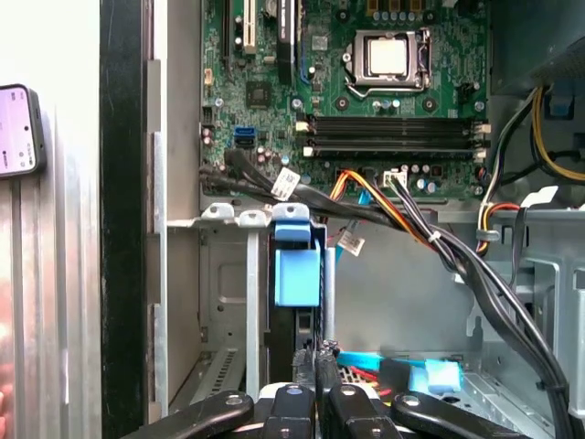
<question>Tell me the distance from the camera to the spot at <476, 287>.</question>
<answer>I'd say 9.0 in.</answer>
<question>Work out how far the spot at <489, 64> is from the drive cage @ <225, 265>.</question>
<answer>My estimate is 11.5 in.</answer>
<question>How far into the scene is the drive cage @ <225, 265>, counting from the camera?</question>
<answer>12.8 in from the camera.</answer>
